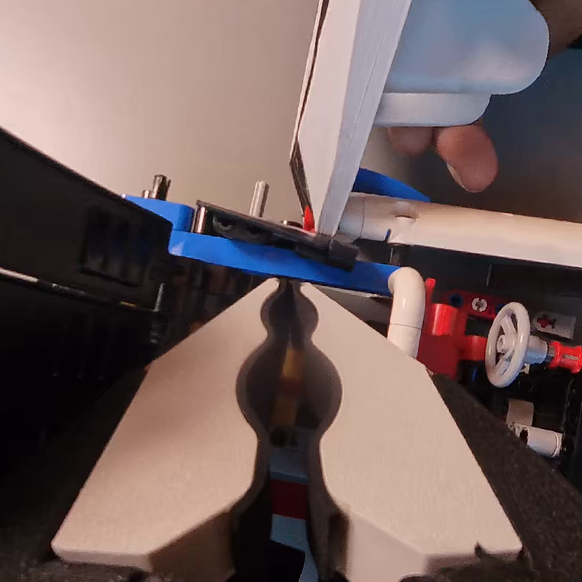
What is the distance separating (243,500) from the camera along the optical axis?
2.72 inches

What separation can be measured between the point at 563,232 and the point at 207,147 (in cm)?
13.1

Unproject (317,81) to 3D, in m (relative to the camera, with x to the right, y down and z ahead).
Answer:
(0.007, -0.052, 0.129)

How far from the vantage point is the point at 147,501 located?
69mm

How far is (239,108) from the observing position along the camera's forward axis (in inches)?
8.02

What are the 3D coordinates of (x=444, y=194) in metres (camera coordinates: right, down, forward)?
(0.060, -0.037, 0.196)

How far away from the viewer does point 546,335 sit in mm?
153

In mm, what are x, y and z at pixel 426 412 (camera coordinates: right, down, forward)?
(24, 22, 85)

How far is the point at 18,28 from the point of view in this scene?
210 mm

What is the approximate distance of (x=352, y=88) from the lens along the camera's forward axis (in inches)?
4.80

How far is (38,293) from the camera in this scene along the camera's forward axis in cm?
9.4

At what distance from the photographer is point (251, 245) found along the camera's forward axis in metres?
0.136

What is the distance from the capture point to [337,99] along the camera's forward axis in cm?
12.4
